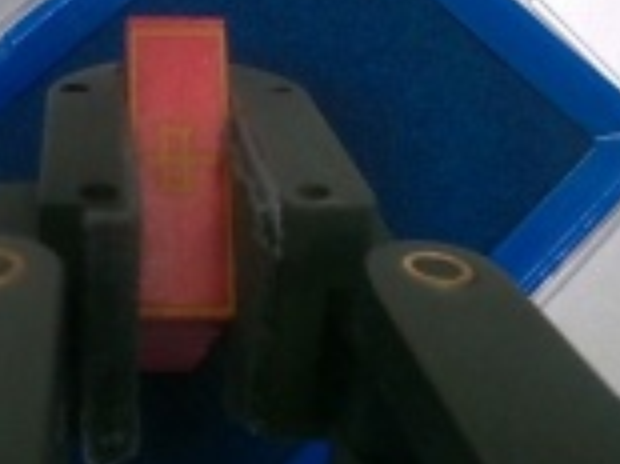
Please tell me the depth of the shallow blue case at (438, 74) as seen from the camera. (in cm) Round it.
14 cm
Let me know the depth of the small red block at (182, 194). (in cm) Round it.
10 cm
Estimate the distance between the camera and pixel (590, 326). (in cm) Round it.
15 cm
